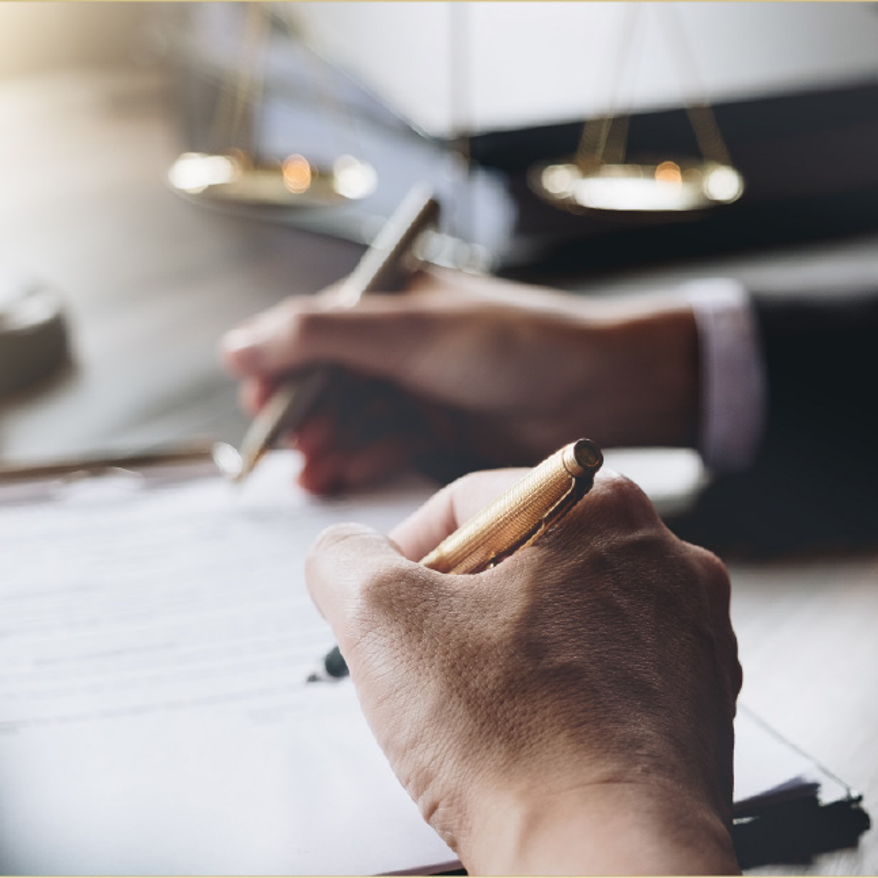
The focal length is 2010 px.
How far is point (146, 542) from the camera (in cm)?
66.4
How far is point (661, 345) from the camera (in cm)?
76.1
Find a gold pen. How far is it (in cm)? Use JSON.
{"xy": [354, 288], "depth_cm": 76.3}
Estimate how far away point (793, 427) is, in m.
0.767
